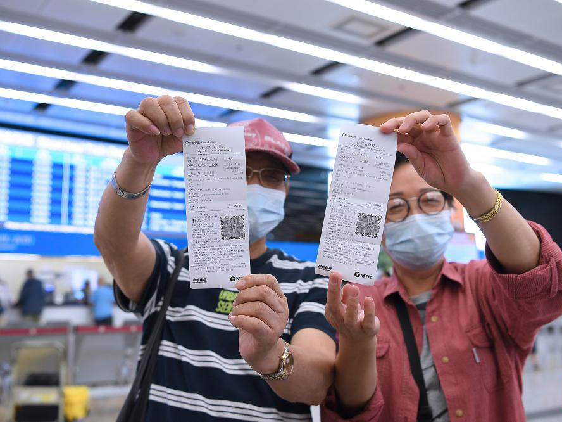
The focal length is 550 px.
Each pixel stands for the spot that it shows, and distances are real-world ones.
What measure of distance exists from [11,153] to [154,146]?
884 cm

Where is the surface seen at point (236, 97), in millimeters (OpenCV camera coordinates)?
(-701, -1786, 8603)

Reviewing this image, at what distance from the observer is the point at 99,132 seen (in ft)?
33.4

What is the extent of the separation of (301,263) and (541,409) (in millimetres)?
5134

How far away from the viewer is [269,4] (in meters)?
5.76

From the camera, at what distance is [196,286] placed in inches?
46.5

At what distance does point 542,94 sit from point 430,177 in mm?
8504

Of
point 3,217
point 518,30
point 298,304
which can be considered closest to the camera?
point 298,304

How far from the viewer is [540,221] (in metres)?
16.6

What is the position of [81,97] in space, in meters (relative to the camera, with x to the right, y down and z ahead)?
(-3.09, -1.75, 8.54)

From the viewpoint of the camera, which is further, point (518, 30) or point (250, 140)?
point (518, 30)

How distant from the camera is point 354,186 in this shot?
3.94 ft

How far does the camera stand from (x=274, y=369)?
122 centimetres

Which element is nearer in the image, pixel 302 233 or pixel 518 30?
pixel 518 30

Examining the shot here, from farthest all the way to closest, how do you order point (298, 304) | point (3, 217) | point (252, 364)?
1. point (3, 217)
2. point (298, 304)
3. point (252, 364)

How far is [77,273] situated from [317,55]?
7.60m

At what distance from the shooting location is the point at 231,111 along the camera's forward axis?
9231 millimetres

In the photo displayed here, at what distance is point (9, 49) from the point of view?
6901mm

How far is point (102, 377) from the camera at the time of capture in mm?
6629

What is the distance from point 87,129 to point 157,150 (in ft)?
30.7

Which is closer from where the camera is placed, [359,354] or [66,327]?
[359,354]

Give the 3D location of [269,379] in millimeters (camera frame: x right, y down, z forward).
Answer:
(-26, 382, 1238)

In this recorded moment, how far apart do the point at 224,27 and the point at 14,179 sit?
483cm
